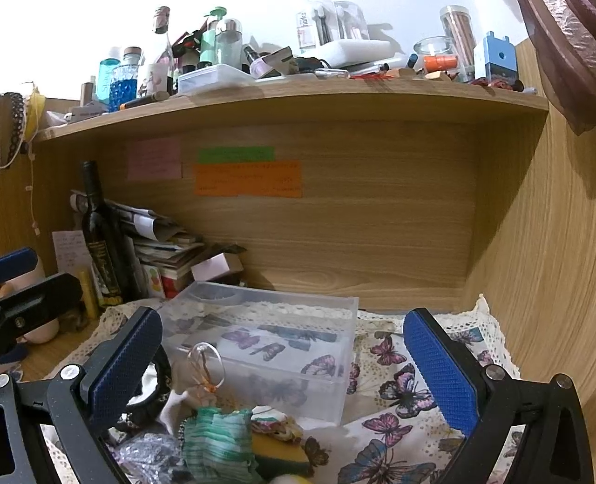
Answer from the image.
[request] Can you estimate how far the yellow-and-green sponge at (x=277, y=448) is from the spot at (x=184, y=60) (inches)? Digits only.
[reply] 22.0
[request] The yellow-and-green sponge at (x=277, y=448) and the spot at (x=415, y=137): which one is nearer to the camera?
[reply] yellow-and-green sponge at (x=277, y=448)
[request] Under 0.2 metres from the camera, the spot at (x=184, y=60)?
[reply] No
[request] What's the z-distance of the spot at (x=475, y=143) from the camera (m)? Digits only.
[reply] 0.406
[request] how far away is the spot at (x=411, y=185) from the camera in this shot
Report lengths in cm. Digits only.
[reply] 45.3
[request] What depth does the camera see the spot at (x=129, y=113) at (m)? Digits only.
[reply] 0.278
